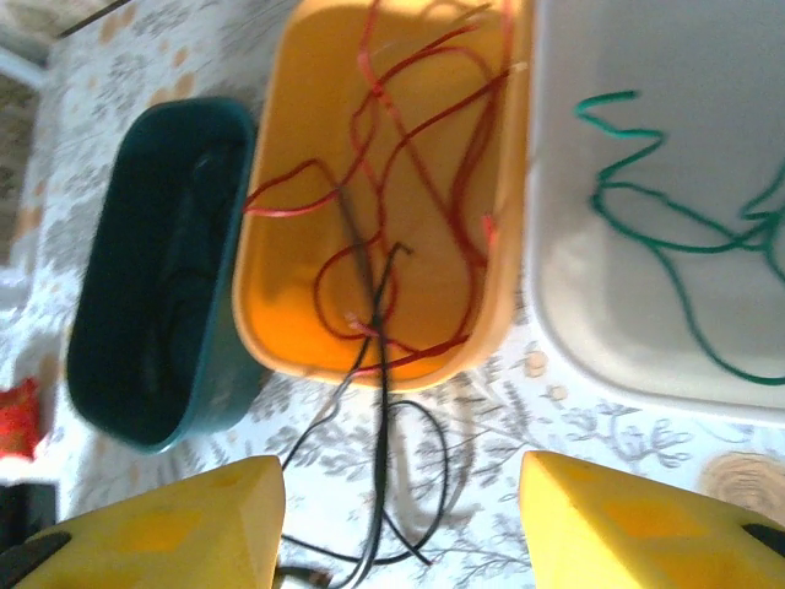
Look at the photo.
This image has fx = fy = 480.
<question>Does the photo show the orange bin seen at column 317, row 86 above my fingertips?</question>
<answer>yes</answer>
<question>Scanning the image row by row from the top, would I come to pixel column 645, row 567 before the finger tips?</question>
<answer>no</answer>
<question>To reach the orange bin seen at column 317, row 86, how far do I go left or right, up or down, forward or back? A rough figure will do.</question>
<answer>52mm left / 63mm up / 280mm forward</answer>
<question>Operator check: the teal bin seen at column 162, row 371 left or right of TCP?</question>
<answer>left</answer>
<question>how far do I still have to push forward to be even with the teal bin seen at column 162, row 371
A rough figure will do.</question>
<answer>about 269mm</answer>
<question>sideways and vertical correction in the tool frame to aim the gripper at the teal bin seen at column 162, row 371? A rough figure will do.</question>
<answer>197mm left / 158mm down</answer>
